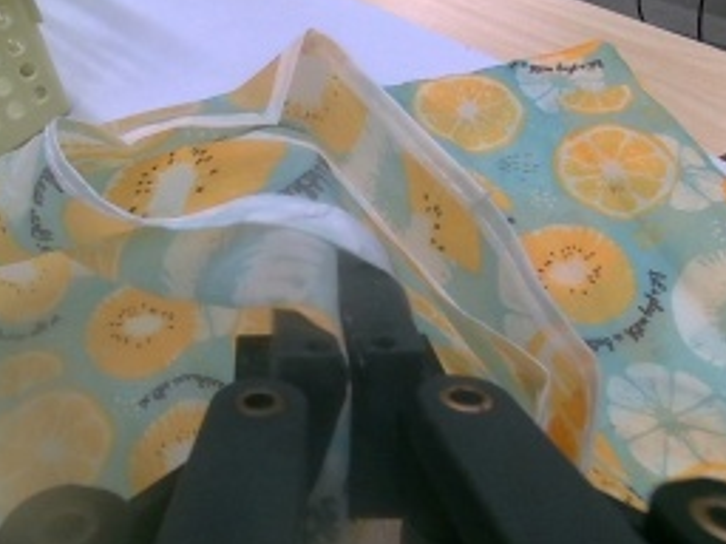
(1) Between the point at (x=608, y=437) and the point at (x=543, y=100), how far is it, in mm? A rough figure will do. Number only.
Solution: 162
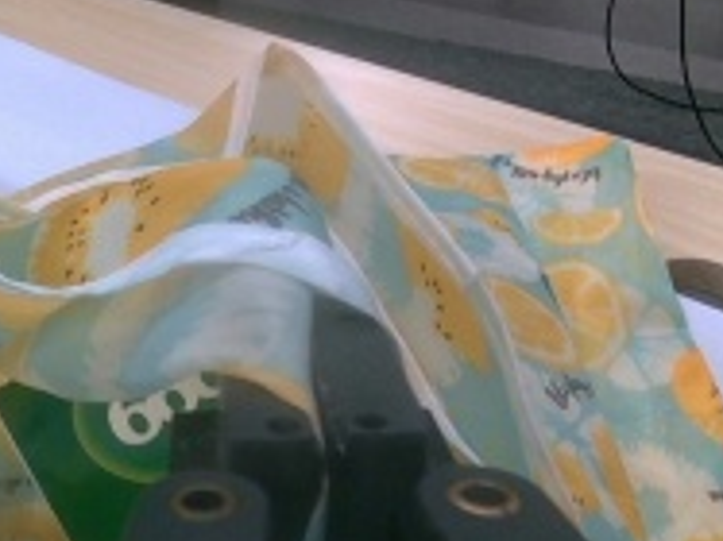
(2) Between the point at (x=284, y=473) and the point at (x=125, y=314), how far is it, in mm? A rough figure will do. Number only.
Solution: 59
